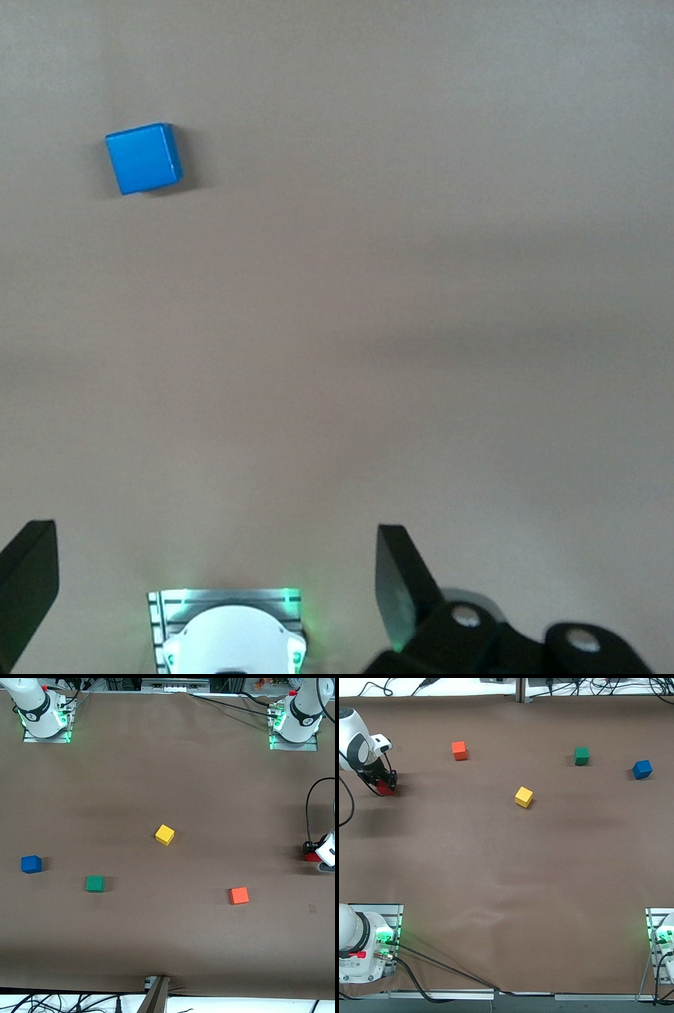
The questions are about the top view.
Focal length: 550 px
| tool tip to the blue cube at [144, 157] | 36.9 centimetres. |
